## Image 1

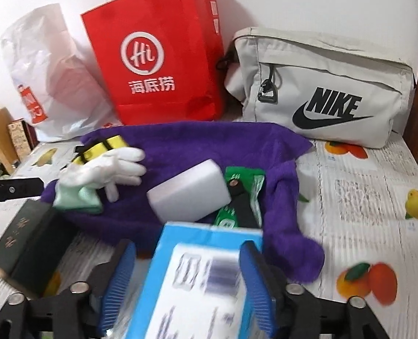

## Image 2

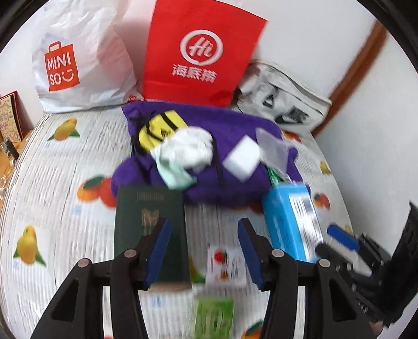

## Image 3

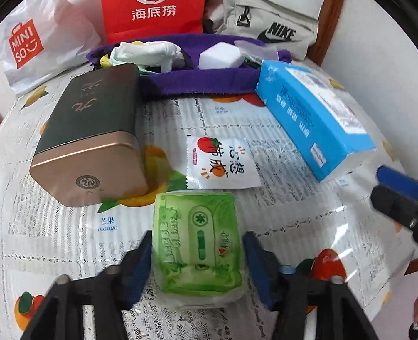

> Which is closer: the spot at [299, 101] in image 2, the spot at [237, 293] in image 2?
The spot at [237, 293] in image 2
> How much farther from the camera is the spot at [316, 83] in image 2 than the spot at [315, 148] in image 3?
0.339 meters
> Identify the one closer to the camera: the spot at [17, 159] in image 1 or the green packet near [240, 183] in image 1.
The green packet near [240, 183] in image 1
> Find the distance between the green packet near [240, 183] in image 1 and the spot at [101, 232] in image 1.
0.184 meters
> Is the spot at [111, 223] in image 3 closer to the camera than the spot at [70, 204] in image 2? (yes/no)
Yes
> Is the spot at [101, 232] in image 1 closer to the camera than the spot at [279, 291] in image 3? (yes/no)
No
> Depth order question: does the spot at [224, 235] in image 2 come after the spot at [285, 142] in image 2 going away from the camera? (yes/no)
No
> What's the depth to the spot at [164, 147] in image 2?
0.216 meters
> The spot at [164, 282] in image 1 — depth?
0.156 meters
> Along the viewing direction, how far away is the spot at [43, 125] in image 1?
0.412 meters
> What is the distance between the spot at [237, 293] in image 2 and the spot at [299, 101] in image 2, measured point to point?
0.490 meters
